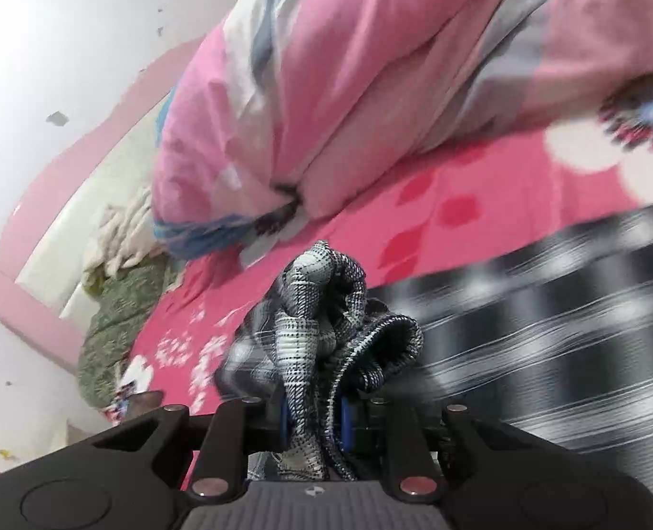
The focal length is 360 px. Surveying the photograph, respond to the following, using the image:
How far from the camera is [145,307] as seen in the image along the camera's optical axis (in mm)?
838

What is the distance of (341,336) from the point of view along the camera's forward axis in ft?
0.384

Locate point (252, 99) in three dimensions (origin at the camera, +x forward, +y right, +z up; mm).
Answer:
(360, -80, 185)

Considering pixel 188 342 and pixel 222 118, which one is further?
pixel 188 342

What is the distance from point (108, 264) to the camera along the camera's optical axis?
0.868 metres

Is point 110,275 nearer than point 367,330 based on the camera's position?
No

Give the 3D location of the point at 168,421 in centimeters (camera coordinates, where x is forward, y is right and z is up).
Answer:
(8.0, -4.1, -4.0)

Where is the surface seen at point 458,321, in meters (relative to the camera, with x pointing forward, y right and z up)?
(0.231, 0.090, -0.038)

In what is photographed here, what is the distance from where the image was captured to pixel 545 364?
0.543ft

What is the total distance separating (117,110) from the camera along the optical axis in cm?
108.5

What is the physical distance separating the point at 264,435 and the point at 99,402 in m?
0.896

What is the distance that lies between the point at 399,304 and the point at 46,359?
46.16 inches

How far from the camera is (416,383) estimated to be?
0.220 m

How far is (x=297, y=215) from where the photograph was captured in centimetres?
58.3

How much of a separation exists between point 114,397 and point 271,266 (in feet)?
1.749

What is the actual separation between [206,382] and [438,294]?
32.7 cm

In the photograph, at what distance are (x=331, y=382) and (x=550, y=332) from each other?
0.144 meters

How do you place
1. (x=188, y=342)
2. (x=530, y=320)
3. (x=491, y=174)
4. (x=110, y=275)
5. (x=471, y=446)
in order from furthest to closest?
(x=110, y=275)
(x=188, y=342)
(x=491, y=174)
(x=530, y=320)
(x=471, y=446)

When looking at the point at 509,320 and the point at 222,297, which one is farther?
the point at 222,297

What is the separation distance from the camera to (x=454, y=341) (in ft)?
0.733

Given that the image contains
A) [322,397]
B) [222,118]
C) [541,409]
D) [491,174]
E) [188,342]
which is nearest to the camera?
[322,397]

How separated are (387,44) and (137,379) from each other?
0.730 meters

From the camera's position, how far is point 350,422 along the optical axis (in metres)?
0.094
